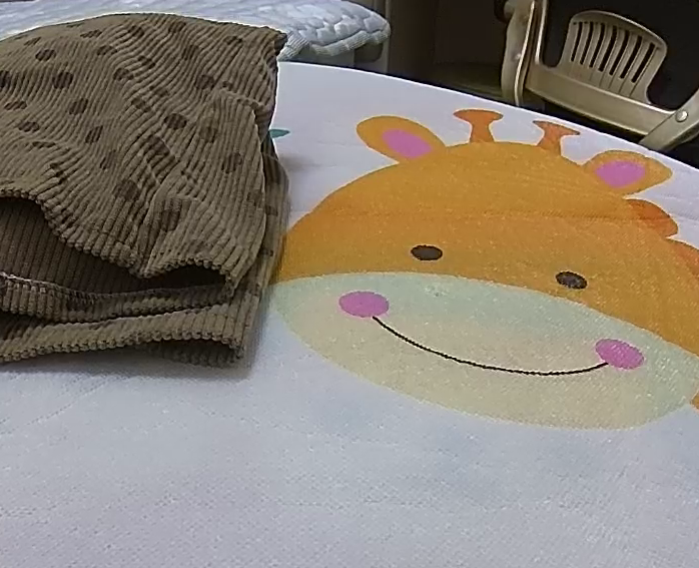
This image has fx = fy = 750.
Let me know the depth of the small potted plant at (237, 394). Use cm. Not in view.
what depth is the spot at (179, 552) at
Use cm. 16.7 centimetres.
Which of the spot at (565, 545) and the spot at (338, 411) is at the front, depth-wise? The spot at (565, 545).
Any cartoon play mat in view? True or false? True.
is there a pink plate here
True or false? False.
